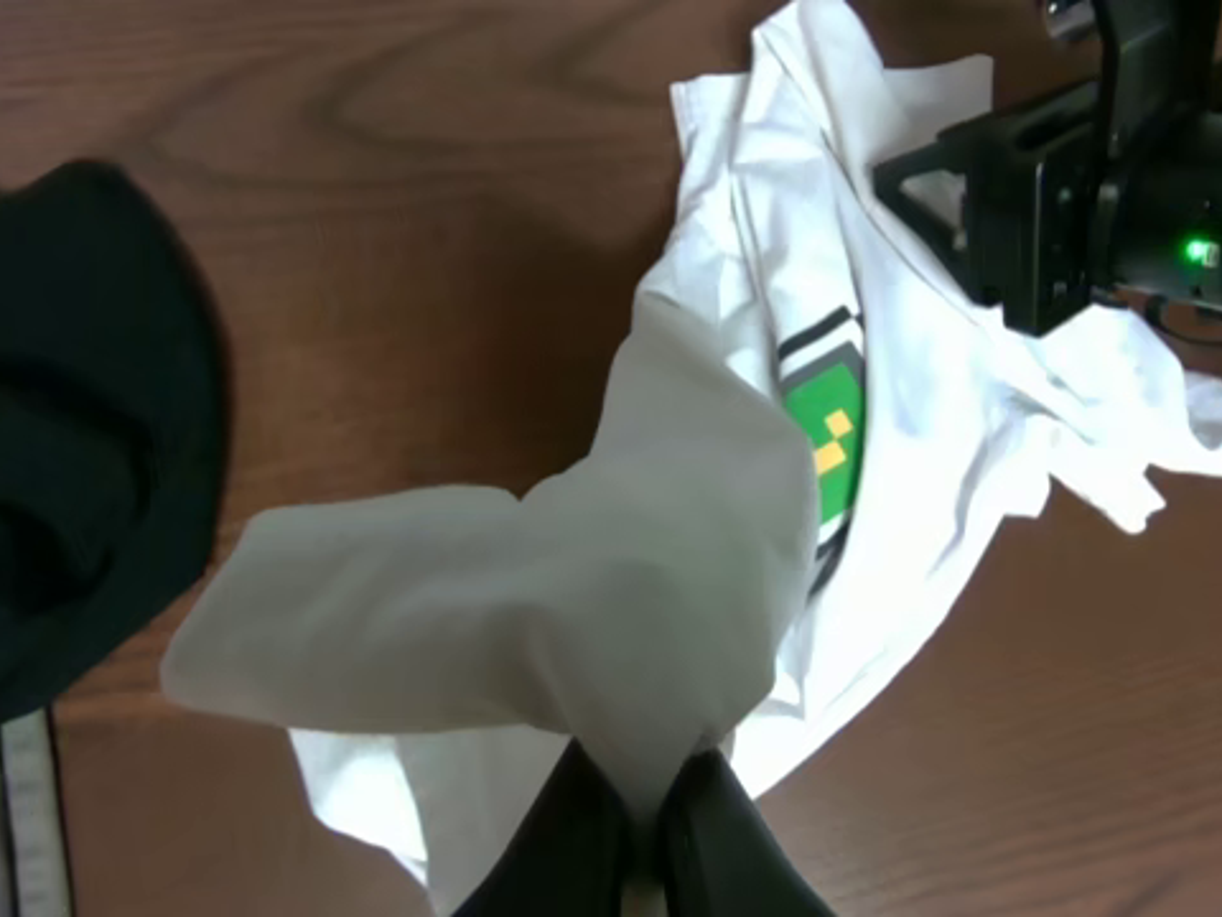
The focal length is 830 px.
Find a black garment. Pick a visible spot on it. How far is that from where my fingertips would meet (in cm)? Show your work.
Where the fingertips would meet: at (637, 752), depth ~ 9.5 cm
Black garment: at (14, 306), depth ~ 34.0 cm
Forward = object depth - fingertip depth = 34.0 - 9.5 = 24.5 cm
Right of the fingertips ~ -26.2 cm
Down from the fingertips ~ -9.7 cm
Straight-line distance = sqrt(forward**2 + right**2 + down**2) = sqrt(24.5**2 + (-26.2)**2 + (-9.7)**2) = 37.2 cm
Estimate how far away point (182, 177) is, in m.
0.379
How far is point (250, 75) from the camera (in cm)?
39.1
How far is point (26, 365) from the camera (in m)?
0.340
